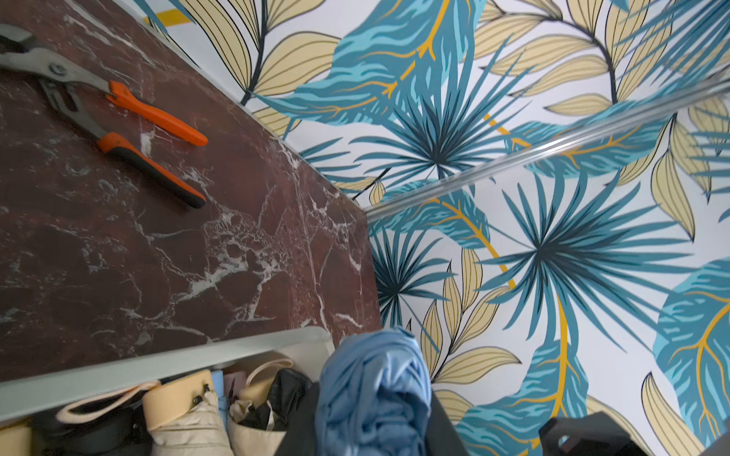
Distance of pixel (133, 410) from the lens in mm? 192 mm
Depth comparison between pixel (246, 151) and pixel (87, 292): which is farther? pixel (246, 151)
Can you tell how far pixel (611, 308) is from the camera in mm? 625 mm
Estimate the true distance between pixel (611, 308) and pixel (133, 410). Give it in mm. 844 mm
Is pixel (600, 287) further away from the camera than pixel (116, 272)? True or false? true
Estimate the distance between the camera and pixel (509, 57). Give it in mm. 544 mm
